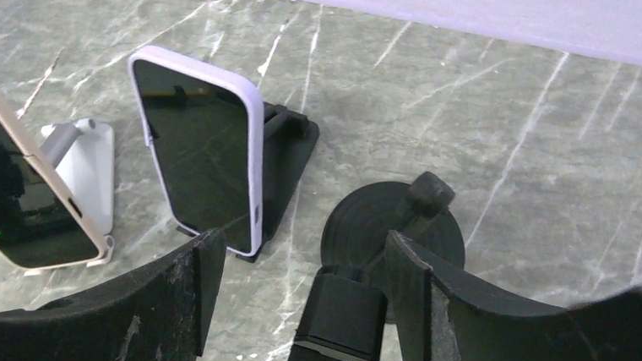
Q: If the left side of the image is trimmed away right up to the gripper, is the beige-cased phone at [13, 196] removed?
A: yes
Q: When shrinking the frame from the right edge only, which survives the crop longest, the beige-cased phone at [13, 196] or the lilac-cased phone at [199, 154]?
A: the beige-cased phone
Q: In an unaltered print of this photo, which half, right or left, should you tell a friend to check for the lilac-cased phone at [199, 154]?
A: left
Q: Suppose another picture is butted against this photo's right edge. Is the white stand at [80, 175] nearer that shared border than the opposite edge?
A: no
